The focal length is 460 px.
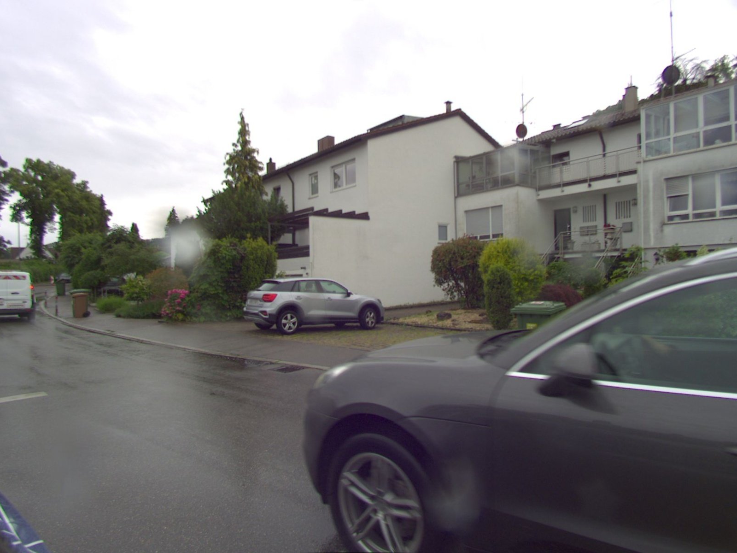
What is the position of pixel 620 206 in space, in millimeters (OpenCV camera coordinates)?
(11309, -3038, 20806)

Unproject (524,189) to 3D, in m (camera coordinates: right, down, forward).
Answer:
(7.28, -3.94, 21.61)

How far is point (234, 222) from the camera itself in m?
21.2

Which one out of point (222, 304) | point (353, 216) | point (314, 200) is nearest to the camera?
point (222, 304)

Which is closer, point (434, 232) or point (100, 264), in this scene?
point (434, 232)

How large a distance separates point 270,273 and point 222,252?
1.89 m

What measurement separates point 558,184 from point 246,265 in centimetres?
1595

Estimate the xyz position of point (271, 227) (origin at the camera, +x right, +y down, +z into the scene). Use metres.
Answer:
(-4.75, -2.32, 22.50)

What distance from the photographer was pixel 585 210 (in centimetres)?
2203

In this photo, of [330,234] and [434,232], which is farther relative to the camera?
[434,232]

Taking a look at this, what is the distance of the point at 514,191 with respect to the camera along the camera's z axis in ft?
70.4

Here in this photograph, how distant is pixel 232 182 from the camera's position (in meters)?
24.7

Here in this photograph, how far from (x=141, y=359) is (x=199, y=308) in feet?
14.2

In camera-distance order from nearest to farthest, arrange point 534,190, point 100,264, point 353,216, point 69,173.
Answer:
point 353,216
point 534,190
point 100,264
point 69,173

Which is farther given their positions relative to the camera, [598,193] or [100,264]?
[100,264]

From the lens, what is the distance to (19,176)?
246ft

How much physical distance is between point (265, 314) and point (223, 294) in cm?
463

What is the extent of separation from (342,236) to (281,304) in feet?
26.4

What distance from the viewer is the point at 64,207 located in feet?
233

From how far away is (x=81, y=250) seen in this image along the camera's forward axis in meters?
34.1

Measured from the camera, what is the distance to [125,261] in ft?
86.7

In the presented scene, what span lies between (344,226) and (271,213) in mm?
4911

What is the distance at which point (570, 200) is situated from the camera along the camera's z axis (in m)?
22.6
